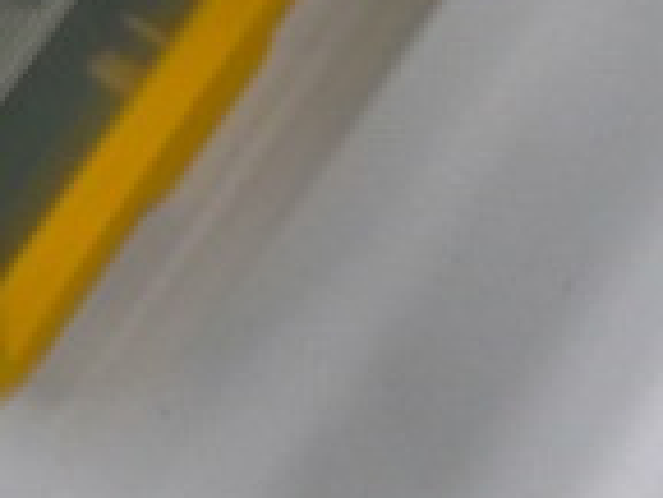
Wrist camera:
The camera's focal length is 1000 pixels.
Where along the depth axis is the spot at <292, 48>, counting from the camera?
approx. 292 mm
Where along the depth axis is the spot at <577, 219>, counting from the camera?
approx. 267 mm
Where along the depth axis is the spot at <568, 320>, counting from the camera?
approx. 260 mm
